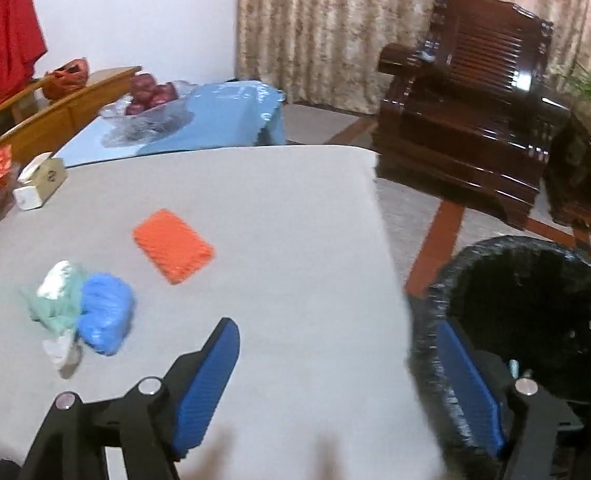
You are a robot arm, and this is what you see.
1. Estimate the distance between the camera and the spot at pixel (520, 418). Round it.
about 5 centimetres
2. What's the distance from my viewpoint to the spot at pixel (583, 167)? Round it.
about 100 centimetres
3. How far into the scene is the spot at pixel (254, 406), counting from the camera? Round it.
about 26 centimetres
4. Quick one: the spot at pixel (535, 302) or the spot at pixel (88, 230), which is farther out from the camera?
the spot at pixel (88, 230)
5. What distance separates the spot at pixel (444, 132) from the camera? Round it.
about 117 centimetres
